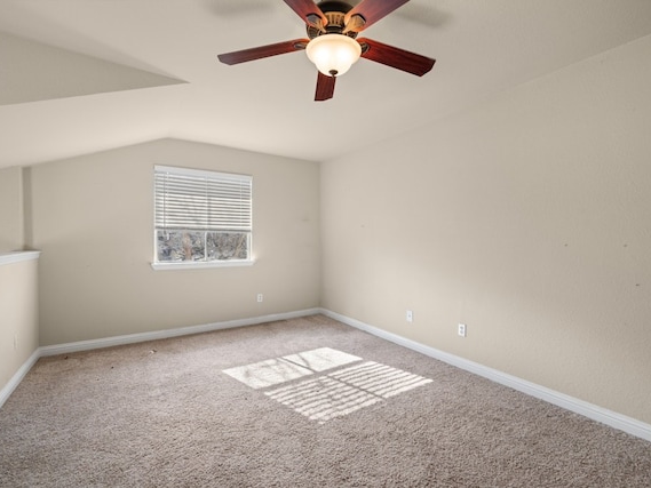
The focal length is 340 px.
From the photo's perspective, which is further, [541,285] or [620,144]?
[541,285]

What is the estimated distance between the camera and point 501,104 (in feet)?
9.18

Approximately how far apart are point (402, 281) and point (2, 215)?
3931 millimetres

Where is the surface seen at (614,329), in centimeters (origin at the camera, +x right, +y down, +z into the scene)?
(189, 56, 218)

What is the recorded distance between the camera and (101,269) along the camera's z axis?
3.74 m

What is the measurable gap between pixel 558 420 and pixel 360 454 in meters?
1.41

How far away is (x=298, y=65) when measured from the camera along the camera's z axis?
233 cm

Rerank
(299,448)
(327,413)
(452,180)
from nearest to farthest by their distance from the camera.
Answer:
(299,448) → (327,413) → (452,180)

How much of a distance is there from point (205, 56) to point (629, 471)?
3.39 m

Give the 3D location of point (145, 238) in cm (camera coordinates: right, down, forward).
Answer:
(-208, -7, 399)

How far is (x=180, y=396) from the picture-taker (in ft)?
8.69

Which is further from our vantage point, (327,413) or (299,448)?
(327,413)

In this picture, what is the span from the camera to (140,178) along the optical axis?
393cm

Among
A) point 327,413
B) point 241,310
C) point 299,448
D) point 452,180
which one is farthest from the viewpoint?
point 241,310

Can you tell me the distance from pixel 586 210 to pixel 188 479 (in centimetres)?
293

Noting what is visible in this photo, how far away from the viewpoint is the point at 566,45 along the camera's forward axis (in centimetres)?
210

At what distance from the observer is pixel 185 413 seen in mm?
2396

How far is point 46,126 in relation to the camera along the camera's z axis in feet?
8.00

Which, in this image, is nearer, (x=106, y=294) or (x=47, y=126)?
(x=47, y=126)

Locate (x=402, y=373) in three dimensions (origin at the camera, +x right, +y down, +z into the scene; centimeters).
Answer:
(69, 116, 305)

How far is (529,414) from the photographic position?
2334mm

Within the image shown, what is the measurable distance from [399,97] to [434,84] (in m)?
0.33

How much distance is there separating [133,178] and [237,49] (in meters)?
2.44
